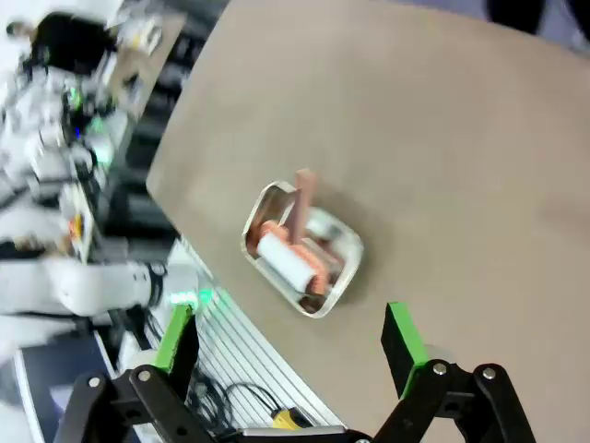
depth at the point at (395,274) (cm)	41.1
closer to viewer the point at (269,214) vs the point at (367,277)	point at (367,277)
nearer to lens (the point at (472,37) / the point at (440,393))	point at (440,393)
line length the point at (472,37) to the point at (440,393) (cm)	46.1
